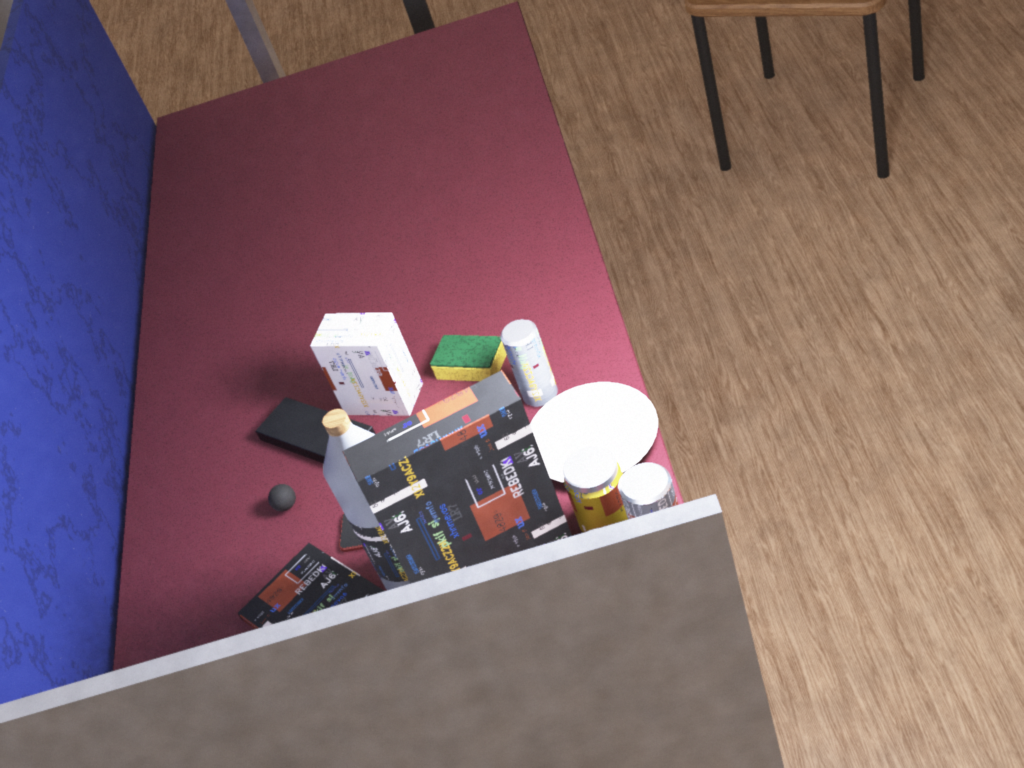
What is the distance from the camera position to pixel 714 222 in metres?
3.15

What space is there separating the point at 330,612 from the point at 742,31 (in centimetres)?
289.1

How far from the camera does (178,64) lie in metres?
4.42

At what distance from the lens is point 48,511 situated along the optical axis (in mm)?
1823

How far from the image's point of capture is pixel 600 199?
3.33 metres

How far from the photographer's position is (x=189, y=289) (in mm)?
2416

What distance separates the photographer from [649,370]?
2871 millimetres

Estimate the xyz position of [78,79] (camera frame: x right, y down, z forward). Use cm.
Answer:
(-80.0, -56.2, 249.1)

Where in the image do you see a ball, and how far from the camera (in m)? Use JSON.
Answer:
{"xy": [281, 497], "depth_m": 1.939}

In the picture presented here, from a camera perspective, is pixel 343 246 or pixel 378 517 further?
pixel 343 246

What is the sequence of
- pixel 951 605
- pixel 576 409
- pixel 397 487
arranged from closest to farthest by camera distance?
pixel 397 487
pixel 576 409
pixel 951 605

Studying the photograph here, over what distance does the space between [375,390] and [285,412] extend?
16.5 cm

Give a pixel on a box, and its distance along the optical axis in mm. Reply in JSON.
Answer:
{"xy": [460, 482], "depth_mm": 1603}

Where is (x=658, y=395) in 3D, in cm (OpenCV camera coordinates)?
(30.5, 2.4, 281.3)

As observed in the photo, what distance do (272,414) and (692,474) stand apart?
3.019ft

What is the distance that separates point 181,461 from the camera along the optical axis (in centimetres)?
210.1

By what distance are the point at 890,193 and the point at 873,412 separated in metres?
0.67

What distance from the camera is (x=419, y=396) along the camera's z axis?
6.764ft
